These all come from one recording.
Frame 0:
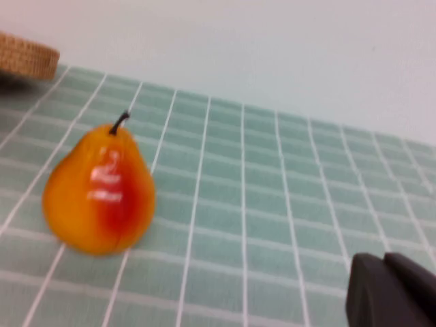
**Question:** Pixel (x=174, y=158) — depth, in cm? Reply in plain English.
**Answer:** Estimated at 40.6 cm.

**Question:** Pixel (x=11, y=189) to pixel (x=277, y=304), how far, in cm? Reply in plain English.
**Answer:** About 21.3 cm apart.

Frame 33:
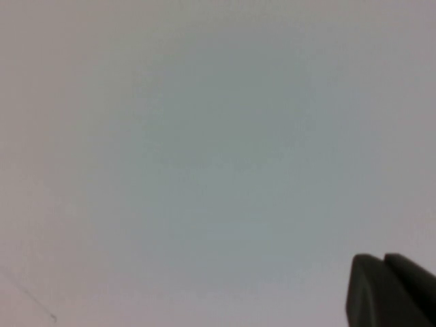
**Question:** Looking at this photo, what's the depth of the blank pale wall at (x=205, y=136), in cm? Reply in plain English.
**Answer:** Maybe 53.2 cm.

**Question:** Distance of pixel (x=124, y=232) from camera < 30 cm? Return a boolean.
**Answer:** False

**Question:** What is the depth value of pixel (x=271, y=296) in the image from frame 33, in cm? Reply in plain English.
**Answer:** It's about 54.7 cm away.

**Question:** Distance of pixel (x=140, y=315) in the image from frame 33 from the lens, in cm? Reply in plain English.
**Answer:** 57.2 cm.

